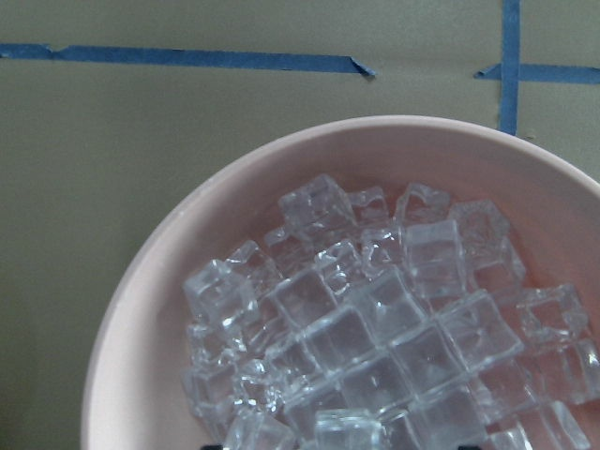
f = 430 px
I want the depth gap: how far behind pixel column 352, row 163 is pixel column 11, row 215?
about 0.083 metres
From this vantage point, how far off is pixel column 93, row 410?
about 0.139 metres
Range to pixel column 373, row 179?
about 0.185 metres
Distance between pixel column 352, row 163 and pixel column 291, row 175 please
about 0.025 metres
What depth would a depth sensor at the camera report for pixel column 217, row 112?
about 0.253 metres
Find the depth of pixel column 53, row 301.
about 0.248 metres
